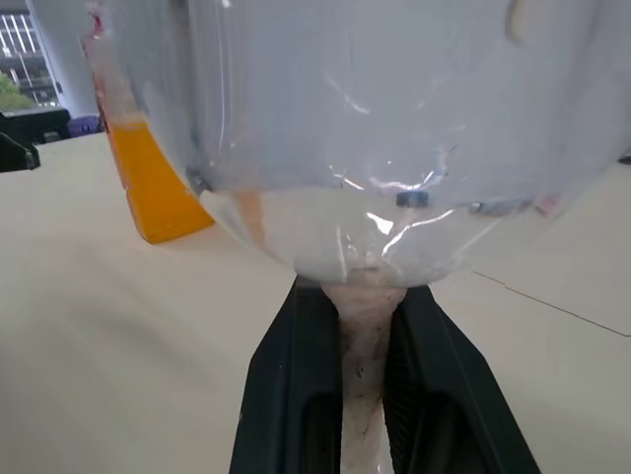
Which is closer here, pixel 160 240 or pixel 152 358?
pixel 152 358

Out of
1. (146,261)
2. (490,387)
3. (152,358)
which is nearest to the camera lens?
(490,387)

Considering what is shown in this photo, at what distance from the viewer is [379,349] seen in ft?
0.233

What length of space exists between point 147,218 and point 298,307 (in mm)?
237

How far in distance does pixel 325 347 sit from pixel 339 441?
1.6cm

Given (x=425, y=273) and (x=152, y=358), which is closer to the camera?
(x=425, y=273)

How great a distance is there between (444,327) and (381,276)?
14mm

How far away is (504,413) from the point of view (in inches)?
2.31

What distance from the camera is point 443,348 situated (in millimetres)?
63

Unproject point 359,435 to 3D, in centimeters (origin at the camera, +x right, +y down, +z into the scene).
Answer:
(1.0, 4.1, 8.1)

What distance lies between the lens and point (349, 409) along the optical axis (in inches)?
2.97

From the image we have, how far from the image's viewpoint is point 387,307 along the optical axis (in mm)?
69

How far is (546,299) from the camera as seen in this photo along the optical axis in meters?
0.206

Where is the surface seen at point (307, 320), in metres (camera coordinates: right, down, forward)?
(-0.001, 0.014, 0.065)

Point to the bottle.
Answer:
(148,178)

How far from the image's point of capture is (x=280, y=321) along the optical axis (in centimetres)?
6.8

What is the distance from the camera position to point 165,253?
275mm
